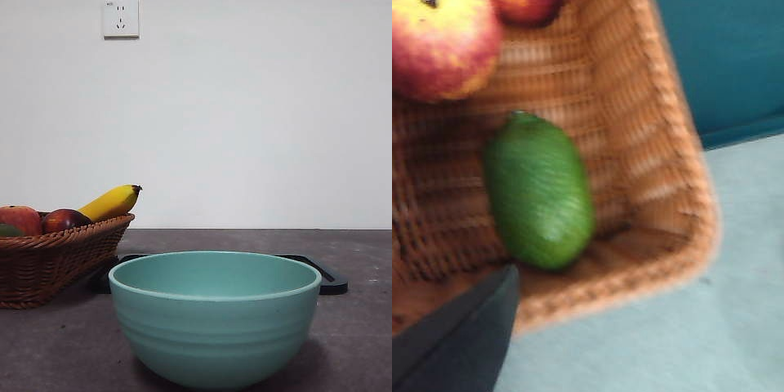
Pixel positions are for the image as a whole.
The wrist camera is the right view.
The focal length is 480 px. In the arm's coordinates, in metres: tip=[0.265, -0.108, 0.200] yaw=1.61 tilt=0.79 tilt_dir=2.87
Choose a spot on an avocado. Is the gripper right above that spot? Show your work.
Avocado: at (538, 192)
Going straight down, the gripper lands at: (583, 314)
Error right in the image ≈ -0.027 m
Error up in the image ≈ 0.057 m
Image right, in the arm's axes = (cos(yaw), sin(yaw)) = (cos(1.61), sin(1.61)) = (-0.039, 0.999)
Image up, in the arm's axes = (-sin(yaw), cos(yaw)) = (-0.999, -0.039)
Move = error right * image right + error up * image up = -0.027 * (-0.039, 0.999) + 0.057 * (-0.999, -0.039) = (-0.056, -0.029) m
New position = tip + move = (0.265, -0.108) + (-0.056, -0.029) = (0.209, -0.137) m
Distance to move = sqrt((-0.056)^2 + (-0.029)^2) = 0.063 m
Lined up (within 0.02 m)? 0.063 >= 0.02, so no
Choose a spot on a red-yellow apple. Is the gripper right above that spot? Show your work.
Red-yellow apple: at (425, 27)
Going straight down, the gripper lands at: (583, 314)
Error right in the image ≈ -0.087 m
Error up in the image ≈ 0.129 m
Image right, in the arm's axes = (cos(yaw), sin(yaw)) = (cos(1.61), sin(1.61)) = (-0.039, 0.999)
Image up, in the arm's axes = (-sin(yaw), cos(yaw)) = (-0.999, -0.039)
Move = error right * image right + error up * image up = -0.087 * (-0.039, 0.999) + 0.129 * (-0.999, -0.039) = (-0.125, -0.092) m
New position = tip + move = (0.265, -0.108) + (-0.125, -0.092) = (0.140, -0.200) m
Distance to move = sqrt((-0.125)^2 + (-0.092)^2) = 0.155 m
Lined up (within 0.02 m)? 0.155 >= 0.02, so no
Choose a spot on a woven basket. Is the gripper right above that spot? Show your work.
Woven basket: at (658, 106)
Going straight down, the gripper lands at: (583, 314)
Error right in the image ≈ 0.038 m
Error up in the image ≈ 0.117 m
Image right, in the arm's axes = (cos(yaw), sin(yaw)) = (cos(1.61), sin(1.61)) = (-0.039, 0.999)
Image up, in the arm's axes = (-sin(yaw), cos(yaw)) = (-0.999, -0.039)
Move = error right * image right + error up * image up = 0.038 * (-0.039, 0.999) + 0.117 * (-0.999, -0.039) = (-0.118, 0.033) m
New position = tip + move = (0.265, -0.108) + (-0.118, 0.033) = (0.147, -0.075) m
Distance to move = sqrt((-0.118)^2 + 0.033^2) = 0.123 m
Lined up (within 0.02 m)? 0.123 >= 0.02, so no
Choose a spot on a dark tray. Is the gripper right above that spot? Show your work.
Dark tray: at (765, 38)
Going straight down, the gripper lands at: (583, 314)
Error right in the image ≈ 0.145 m
Error up in the image ≈ 0.221 m
Image right, in the arm's axes = (cos(yaw), sin(yaw)) = (cos(1.61), sin(1.61)) = (-0.039, 0.999)
Image up, in the arm's axes = (-sin(yaw), cos(yaw)) = (-0.999, -0.039)
Move = error right * image right + error up * image up = 0.145 * (-0.039, 0.999) + 0.221 * (-0.999, -0.039) = (-0.226, 0.136) m
New position = tip + move = (0.265, -0.108) + (-0.226, 0.136) = (0.039, 0.028) m
Distance to move = sqrt((-0.226)^2 + 0.136^2) = 0.264 m
Lined up (within 0.02 m)? 0.264 >= 0.02, so no
